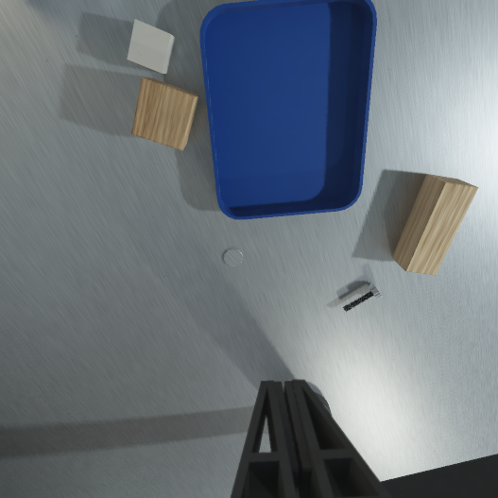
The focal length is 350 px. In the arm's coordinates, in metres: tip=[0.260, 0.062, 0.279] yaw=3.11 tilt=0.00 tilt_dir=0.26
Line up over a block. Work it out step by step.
Block: at (163, 113)
Spot straight below the gripper: (239, 172)
Error right in the picture ≈ -0.062 m
Error up in the picture ≈ 0.057 m
Picture right, in the arm's axes = (cos(yaw), sin(yaw)) = (cos(3.11), sin(3.11)) = (-1.000, 0.032)
Picture up, in the arm's axes = (-sin(yaw), cos(yaw)) = (-0.032, -1.000)
Move = error right × picture right + error up × picture up = -0.062 × (-1.000, 0.032) + 0.057 × (-0.032, -1.000) = (0.060, -0.059) m
Target = tip + move = (0.260, 0.062) + (0.060, -0.059) = (0.320, 0.003) m
Distance to move = √(0.060² + (-0.059)²) = 0.084 m
Already lined up (within 0.02 m)? 0.084 ≥ 0.02, so no
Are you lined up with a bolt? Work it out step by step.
Bolt: at (364, 298)
Spot straight below the gripper: (239, 172)
Error right in the picture ≈ 0.141 m
Error up in the picture ≈ -0.147 m
Picture right, in the arm's axes = (cos(yaw), sin(yaw)) = (cos(3.11), sin(3.11)) = (-1.000, 0.032)
Picture up, in the arm's axes = (-sin(yaw), cos(yaw)) = (-0.032, -1.000)
Move = error right × picture right + error up × picture up = 0.141 × (-1.000, 0.032) + (-0.147) × (-0.032, -1.000) = (-0.136, 0.152) m
Target = tip + move = (0.260, 0.062) + (-0.136, 0.152) = (0.124, 0.214) m
Distance to move = √((-0.136)² + 0.152²) = 0.204 m
Lined up (within 0.02 m)? 0.204 ≥ 0.02, so no
